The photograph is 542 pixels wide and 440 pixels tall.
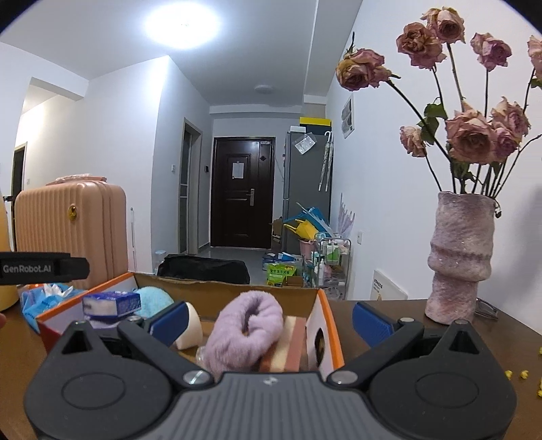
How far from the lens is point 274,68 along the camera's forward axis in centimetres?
272.5

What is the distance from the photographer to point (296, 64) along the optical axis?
2.589 m

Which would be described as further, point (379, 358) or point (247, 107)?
point (247, 107)

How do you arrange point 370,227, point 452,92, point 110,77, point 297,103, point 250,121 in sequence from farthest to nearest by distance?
point 250,121
point 297,103
point 110,77
point 370,227
point 452,92

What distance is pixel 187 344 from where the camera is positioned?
0.290m

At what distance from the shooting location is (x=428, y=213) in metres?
0.834

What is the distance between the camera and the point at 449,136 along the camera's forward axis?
237 mm

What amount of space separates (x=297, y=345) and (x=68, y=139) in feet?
12.618

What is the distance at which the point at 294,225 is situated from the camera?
281.3 cm

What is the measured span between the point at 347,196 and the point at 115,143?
2.641 metres

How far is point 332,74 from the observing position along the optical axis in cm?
252.3

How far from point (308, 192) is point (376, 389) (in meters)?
2.947

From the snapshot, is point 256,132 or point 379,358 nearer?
point 379,358

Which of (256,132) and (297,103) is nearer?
(297,103)

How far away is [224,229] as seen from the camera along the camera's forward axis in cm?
481.0

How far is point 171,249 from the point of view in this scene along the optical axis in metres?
3.194

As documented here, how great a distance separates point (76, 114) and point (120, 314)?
12.313 feet

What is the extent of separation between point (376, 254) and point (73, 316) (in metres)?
1.442

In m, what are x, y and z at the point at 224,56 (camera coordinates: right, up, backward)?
(-0.578, 2.289, -2.405)

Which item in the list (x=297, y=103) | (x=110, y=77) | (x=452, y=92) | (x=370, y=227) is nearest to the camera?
(x=452, y=92)

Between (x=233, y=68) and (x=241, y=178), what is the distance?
220.9 centimetres

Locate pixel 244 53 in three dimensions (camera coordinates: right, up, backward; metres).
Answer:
(-0.324, 2.270, -2.366)

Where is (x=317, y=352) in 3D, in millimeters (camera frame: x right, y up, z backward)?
(54, -127, -275)
